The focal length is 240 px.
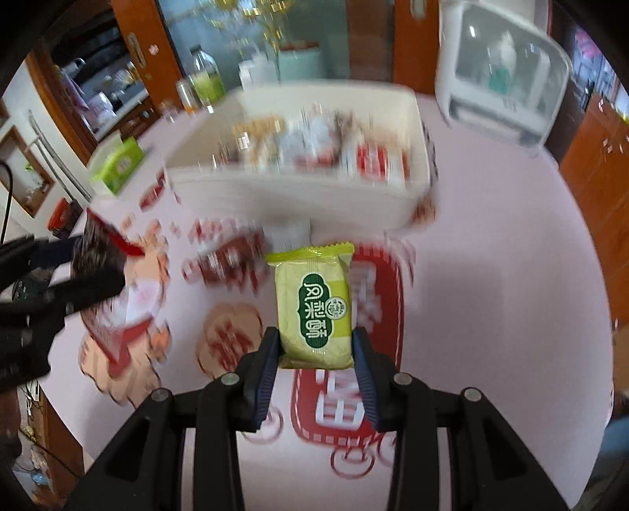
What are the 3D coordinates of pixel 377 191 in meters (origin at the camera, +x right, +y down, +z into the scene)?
(0.052, -0.066, 0.189)

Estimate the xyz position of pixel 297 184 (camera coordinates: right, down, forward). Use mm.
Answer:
(-16, -77, 207)

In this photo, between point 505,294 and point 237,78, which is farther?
point 237,78

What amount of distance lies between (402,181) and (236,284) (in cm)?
20.5

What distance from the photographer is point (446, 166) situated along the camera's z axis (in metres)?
0.302

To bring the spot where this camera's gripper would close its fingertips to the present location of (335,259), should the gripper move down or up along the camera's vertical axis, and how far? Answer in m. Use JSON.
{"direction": "up", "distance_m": 0.042}

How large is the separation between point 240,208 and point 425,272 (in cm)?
21.7

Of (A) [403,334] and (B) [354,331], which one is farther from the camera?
(A) [403,334]

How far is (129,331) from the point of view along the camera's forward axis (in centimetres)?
23.3

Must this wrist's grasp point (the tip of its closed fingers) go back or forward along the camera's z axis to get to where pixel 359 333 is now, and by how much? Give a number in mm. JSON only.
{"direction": "back", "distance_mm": 27}

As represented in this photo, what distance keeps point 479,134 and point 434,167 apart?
0.198 metres

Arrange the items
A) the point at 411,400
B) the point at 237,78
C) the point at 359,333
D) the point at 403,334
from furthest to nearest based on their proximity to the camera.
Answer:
1. the point at 237,78
2. the point at 403,334
3. the point at 359,333
4. the point at 411,400

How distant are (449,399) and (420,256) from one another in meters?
0.197

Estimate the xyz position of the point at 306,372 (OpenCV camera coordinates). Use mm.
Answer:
(-8, 91, 201)

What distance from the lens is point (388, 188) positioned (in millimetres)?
181

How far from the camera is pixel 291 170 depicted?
0.195 meters

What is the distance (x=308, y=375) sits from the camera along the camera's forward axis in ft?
0.656

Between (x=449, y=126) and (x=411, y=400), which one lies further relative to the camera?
(x=449, y=126)

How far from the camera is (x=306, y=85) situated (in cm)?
30.2

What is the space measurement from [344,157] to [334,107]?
17.5cm

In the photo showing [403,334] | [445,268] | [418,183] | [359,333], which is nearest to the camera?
[359,333]

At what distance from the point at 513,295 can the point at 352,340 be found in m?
0.235

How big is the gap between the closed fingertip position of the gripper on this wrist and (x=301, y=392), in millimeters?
97

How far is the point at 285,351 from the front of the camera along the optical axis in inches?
4.14

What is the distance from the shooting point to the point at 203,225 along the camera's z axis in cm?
29.2

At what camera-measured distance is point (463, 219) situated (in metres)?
0.257

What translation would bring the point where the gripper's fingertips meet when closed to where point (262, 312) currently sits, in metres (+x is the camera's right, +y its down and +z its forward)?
(-0.053, 0.005, 0.102)
